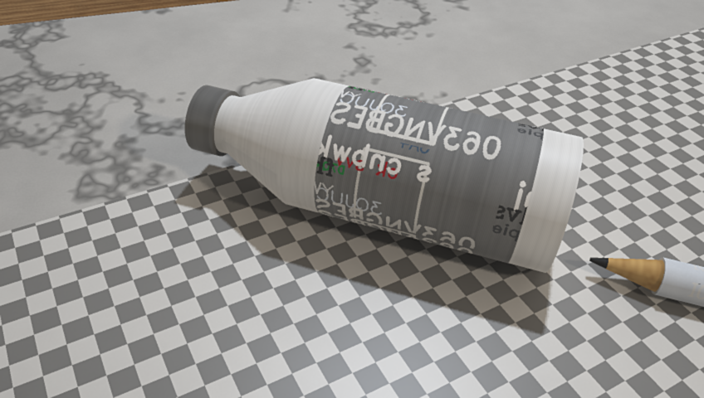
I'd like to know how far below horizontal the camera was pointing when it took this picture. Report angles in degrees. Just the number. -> 43
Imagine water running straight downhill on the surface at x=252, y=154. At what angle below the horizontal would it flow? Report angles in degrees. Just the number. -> 79
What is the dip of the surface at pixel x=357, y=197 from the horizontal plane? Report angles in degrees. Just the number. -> 86
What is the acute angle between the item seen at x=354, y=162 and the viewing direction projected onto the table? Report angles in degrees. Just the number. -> 75
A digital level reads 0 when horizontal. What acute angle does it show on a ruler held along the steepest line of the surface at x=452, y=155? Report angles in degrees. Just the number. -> 33
